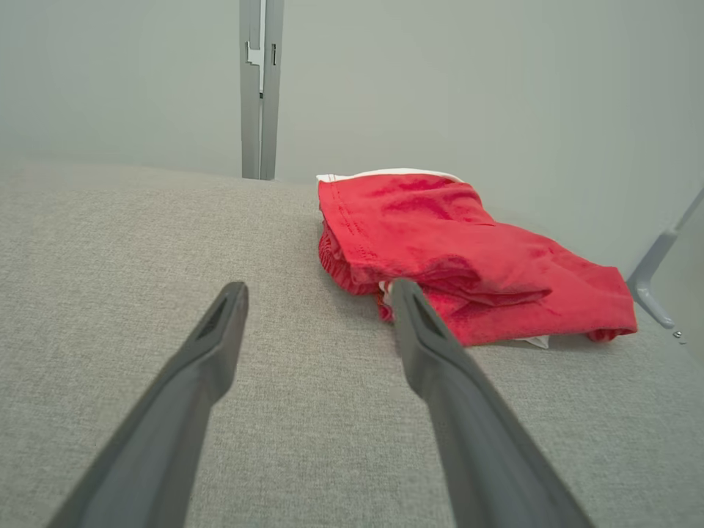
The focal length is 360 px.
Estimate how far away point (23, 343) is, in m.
0.21
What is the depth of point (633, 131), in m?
0.71
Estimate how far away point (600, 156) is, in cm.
74.6
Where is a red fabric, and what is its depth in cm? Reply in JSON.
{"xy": [510, 288], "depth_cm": 23.6}
